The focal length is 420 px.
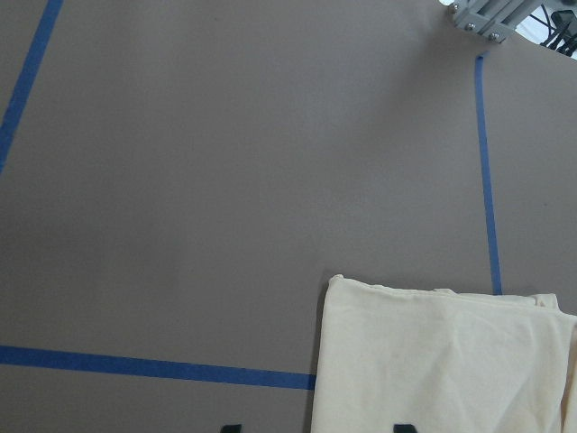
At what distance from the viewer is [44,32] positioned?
0.305 meters

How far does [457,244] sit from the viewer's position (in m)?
0.370

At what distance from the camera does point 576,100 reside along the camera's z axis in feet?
1.626

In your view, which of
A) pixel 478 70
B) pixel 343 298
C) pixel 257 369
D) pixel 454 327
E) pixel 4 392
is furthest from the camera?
pixel 478 70

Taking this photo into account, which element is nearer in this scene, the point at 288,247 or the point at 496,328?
the point at 288,247

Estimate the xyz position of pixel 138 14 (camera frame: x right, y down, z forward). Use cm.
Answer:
(-12.1, -16.4, 33.5)

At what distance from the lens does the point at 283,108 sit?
354 millimetres

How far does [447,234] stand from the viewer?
370mm

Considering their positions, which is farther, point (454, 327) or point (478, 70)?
point (478, 70)

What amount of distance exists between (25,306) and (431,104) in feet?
1.237

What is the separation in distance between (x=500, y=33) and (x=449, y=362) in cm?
36.1

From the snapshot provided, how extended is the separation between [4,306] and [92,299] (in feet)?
0.155

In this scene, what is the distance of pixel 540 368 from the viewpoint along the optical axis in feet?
1.144

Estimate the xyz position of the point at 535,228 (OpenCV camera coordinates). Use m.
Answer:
(0.240, 0.009, 0.408)

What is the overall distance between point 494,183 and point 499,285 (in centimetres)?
10.1

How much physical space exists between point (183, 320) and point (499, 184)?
0.323m

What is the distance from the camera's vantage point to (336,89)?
379 mm

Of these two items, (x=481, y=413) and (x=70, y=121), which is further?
(x=481, y=413)

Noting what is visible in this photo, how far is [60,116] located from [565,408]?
450 millimetres

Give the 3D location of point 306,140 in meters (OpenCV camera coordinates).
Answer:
(0.015, -0.066, 0.352)

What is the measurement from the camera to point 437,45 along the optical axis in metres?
0.442

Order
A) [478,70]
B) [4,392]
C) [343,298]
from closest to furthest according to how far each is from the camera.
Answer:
[4,392] → [343,298] → [478,70]

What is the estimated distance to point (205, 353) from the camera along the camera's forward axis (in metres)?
0.274
